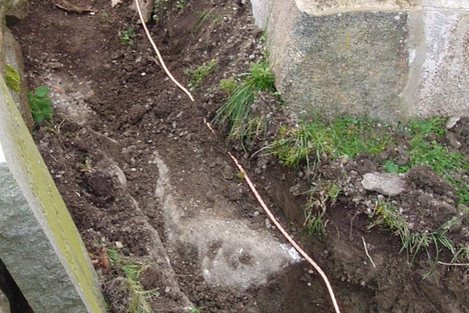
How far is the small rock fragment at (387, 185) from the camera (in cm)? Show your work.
Edges: (362, 181), (406, 186)
Actual size ≈ 18.3 cm
Size in the image = √((406 - 362)² + (186 - 181)²) = 44 px
Focal length ≈ 820 px
Distance from the camera = focal length · actual size / size in the image = 820 · 18.3 / 44 = 341.0 cm
